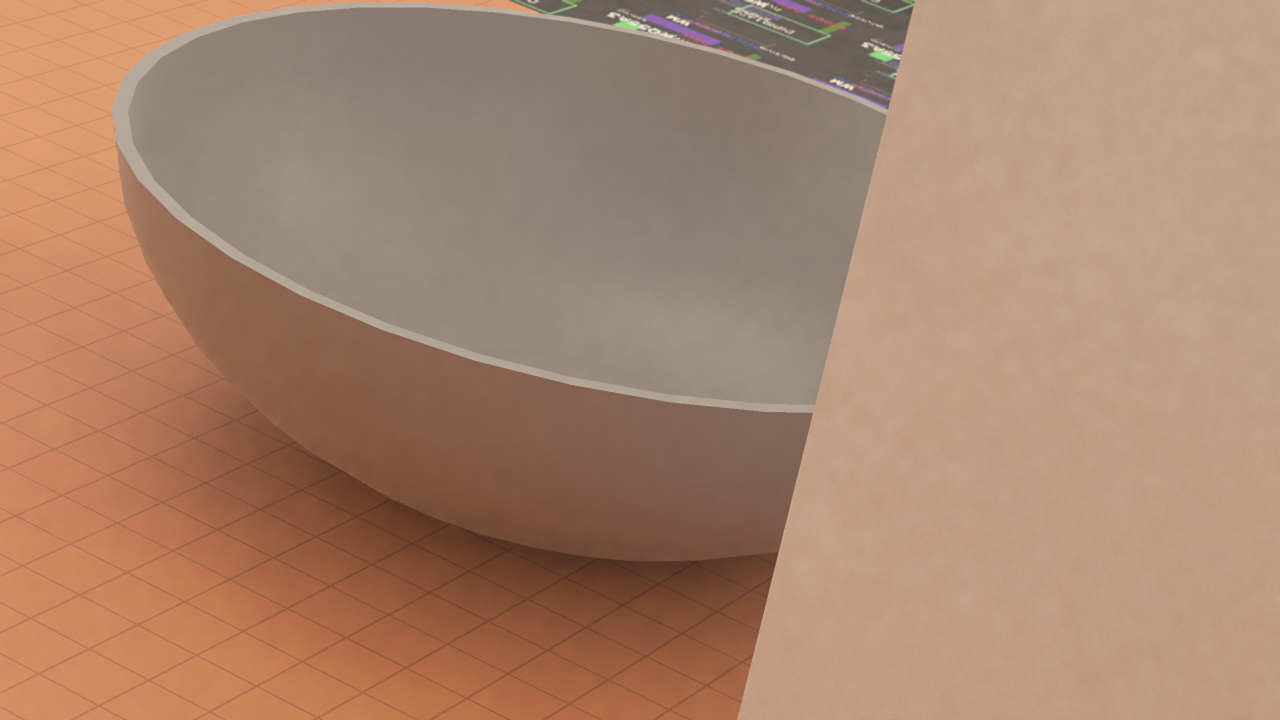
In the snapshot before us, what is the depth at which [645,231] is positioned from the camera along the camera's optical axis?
0.733 metres

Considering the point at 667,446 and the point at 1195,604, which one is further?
the point at 667,446

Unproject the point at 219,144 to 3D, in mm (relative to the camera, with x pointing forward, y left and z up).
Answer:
(688, 83, 43)

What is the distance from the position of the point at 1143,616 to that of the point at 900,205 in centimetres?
6.1

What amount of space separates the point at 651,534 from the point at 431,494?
0.039 metres

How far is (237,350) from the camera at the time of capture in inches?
23.63

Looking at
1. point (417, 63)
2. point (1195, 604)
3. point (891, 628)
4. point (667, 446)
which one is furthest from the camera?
point (417, 63)

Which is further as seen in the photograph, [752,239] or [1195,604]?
[752,239]

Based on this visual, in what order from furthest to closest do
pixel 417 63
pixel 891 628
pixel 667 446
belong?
1. pixel 417 63
2. pixel 667 446
3. pixel 891 628

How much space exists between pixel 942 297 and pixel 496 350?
28.4cm

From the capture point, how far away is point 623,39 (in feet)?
2.417

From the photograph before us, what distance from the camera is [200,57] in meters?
0.682

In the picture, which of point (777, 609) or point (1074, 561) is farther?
point (777, 609)

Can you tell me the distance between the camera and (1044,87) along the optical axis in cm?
41.0

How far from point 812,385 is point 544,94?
0.292ft

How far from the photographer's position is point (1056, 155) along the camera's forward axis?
1.345 ft

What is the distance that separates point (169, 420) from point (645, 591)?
0.098 metres

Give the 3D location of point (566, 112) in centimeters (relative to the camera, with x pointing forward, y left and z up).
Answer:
(73.7, 1.6, 5.3)

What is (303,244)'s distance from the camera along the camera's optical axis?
69.9cm

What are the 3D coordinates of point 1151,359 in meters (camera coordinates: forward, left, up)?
(0.402, -0.059, 0.000)

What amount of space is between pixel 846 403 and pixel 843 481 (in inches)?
0.40

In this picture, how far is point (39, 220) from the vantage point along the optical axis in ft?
2.383

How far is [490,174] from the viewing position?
0.731 m
